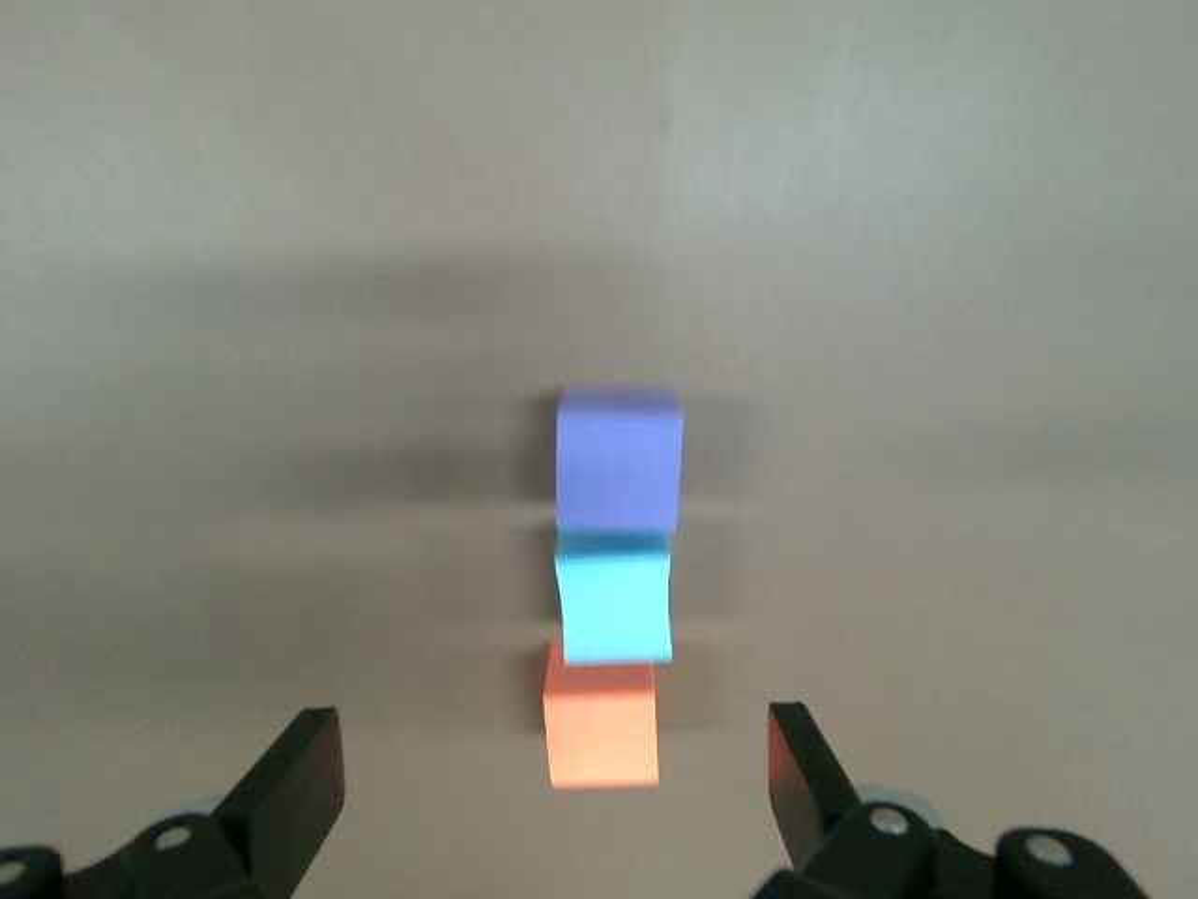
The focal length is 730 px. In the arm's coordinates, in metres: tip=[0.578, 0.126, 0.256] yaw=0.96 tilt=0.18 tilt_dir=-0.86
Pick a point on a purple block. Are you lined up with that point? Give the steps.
Purple block: at (620, 461)
Where the gripper would land: (595, 457)
Offset right in the image ≈ 0.013 m
Offset up in the image ≈ -0.002 m
Image right, in the arm's axes = (cos(yaw), sin(yaw)) = (cos(0.96), sin(0.96)) = (0.574, 0.819)
Image up, in the arm's axes = (-sin(yaw), cos(yaw)) = (-0.819, 0.574)
Move = offset right × image right + offset up × image up = 0.013 × (0.574, 0.819) + (-0.002) × (-0.819, 0.574) = (0.009, 0.009) m
Goal = tip + move = (0.578, 0.126) + (0.009, 0.009) = (0.587, 0.135) m
Length of the move = √(0.009² + 0.009²) = 0.013 m
Lined up (within 0.02 m)? 0.013 < 0.02, so yes
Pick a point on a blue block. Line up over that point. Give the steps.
Blue block: at (613, 598)
Where the gripper would land: (595, 457)
Offset right in the image ≈ 0.008 m
Offset up in the image ≈ -0.077 m
Image right, in the arm's axes = (cos(yaw), sin(yaw)) = (cos(0.96), sin(0.96)) = (0.574, 0.819)
Image up, in the arm's axes = (-sin(yaw), cos(yaw)) = (-0.819, 0.574)
Move = offset right × image right + offset up × image up = 0.008 × (0.574, 0.819) + (-0.077) × (-0.819, 0.574) = (0.068, -0.038) m
Goal = tip + move = (0.578, 0.126) + (0.068, -0.038) = (0.646, 0.088) m
Length of the move = √(0.068² + (-0.038)²) = 0.078 m
Already lined up (within 0.02 m)? 0.078 ≥ 0.02, so no
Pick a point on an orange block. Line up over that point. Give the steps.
Orange block: at (601, 736)
Where the gripper would land: (595, 457)
Offset right in the image ≈ 0.001 m
Offset up in the image ≈ -0.165 m
Image right, in the arm's axes = (cos(yaw), sin(yaw)) = (cos(0.96), sin(0.96)) = (0.574, 0.819)
Image up, in the arm's axes = (-sin(yaw), cos(yaw)) = (-0.819, 0.574)
Move = offset right × image right + offset up × image up = 0.001 × (0.574, 0.819) + (-0.165) × (-0.819, 0.574) = (0.136, -0.094) m
Goal = tip + move = (0.578, 0.126) + (0.136, -0.094) = (0.714, 0.032) m
Length of the move = √(0.136² + (-0.094)²) = 0.165 m
Already lined up (within 0.02 m)? 0.165 ≥ 0.02, so no
